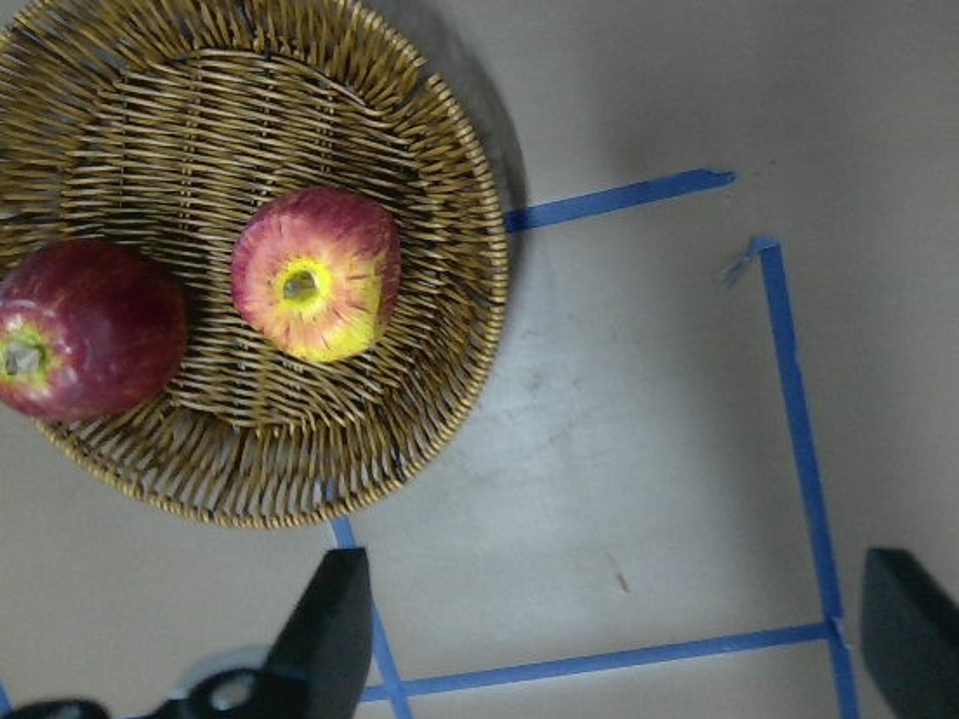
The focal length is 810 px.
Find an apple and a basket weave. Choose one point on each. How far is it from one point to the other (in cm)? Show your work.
Apple: pixel (82, 332), depth ~ 32.8 cm
Basket weave: pixel (174, 89), depth ~ 36.3 cm
Difference across the image ~ 11.0 cm
Depth difference = 36.3 - 32.8 = 3.5 cm
Straight-line distance = sqrt(difference across the image**2 + depth difference**2) = sqrt(11.0**2 + 3.5**2) = 11.5 cm
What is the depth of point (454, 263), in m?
0.370
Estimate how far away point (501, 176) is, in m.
0.367
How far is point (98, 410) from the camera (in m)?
0.343
